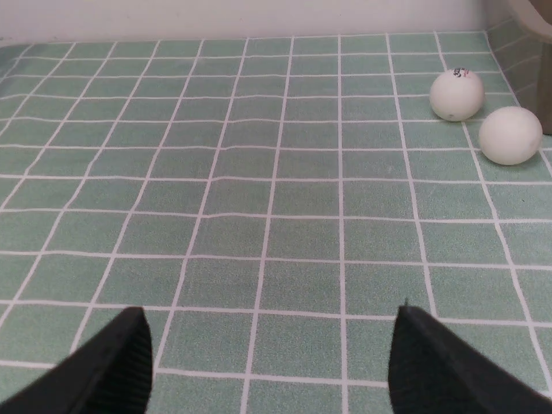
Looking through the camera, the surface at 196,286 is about 11.8 in away.
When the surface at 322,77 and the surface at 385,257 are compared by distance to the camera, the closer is the surface at 385,257.
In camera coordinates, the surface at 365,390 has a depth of 9.8 in.
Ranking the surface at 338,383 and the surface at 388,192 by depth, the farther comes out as the surface at 388,192.
